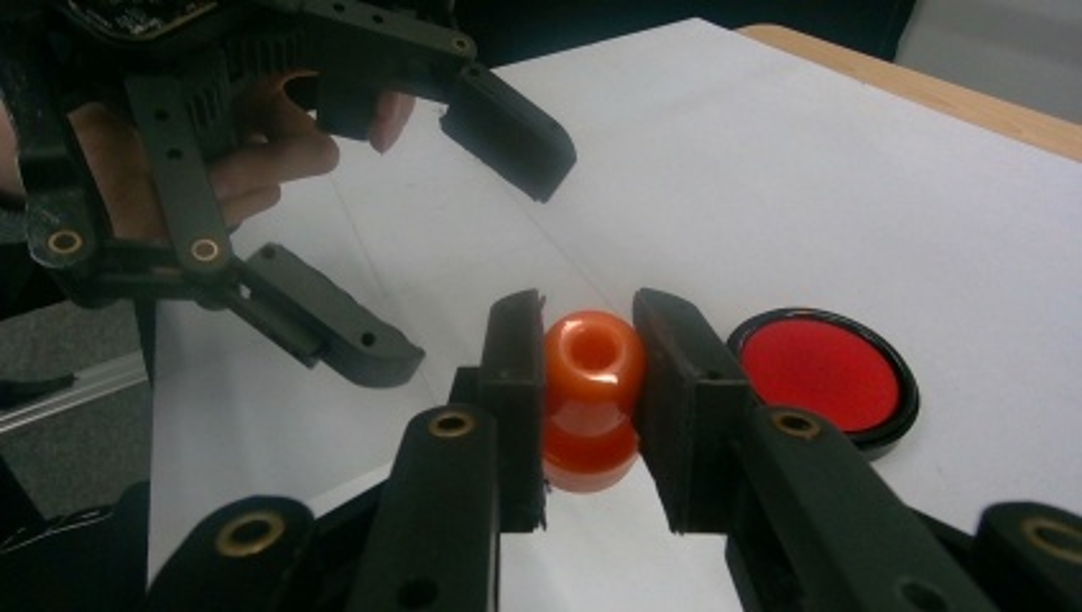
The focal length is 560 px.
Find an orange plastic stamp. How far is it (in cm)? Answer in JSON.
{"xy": [588, 399], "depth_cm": 9.1}
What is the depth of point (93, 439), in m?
1.060
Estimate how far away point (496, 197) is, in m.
0.337
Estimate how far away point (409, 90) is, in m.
0.162
